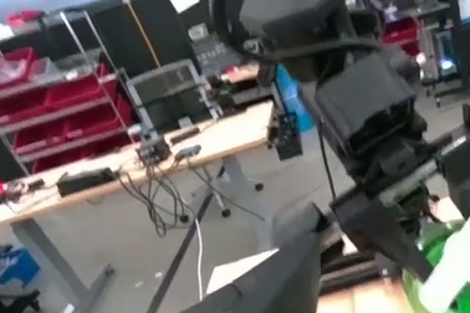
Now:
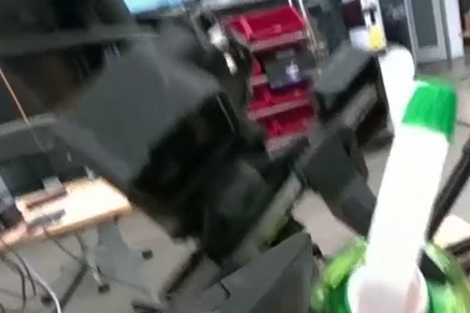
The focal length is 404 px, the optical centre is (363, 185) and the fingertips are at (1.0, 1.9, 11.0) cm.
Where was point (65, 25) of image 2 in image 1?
[329, 34]
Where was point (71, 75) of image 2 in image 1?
[318, 66]
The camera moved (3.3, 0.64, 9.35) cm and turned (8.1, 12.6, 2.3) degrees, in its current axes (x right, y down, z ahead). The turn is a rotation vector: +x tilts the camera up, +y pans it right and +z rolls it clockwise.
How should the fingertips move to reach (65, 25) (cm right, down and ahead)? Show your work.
Same point in image 1: (329, 34)
Lens distortion: small
Without the rotation = (329, 34) rotated by (-8.1, -12.6, -2.3) degrees = (235, 94)
Parallax in x = 235 − 65 = 170 px
Pixels from centre = 235 − 363 = -128 px
Depth = (focal length × move right − pixels from centre × move ahead) ÷ parallax = (404 × 3.3 − (-128) × 9.35) ÷ 170 = (1333.2 − (-1196.8)) ÷ 170 = 2530 ÷ 170 = 14.9 cm
Right of the camera ≈ -11.2 cm
Down from the camera ≈ -6.0 cm
Offset = (right, down, depth) − fingertips = (-11.2, -6.0, 14.9) − (1.0, 1.9, 11.0) = (-12.2, -7.9, 3.9) cm
Between the fingers? no
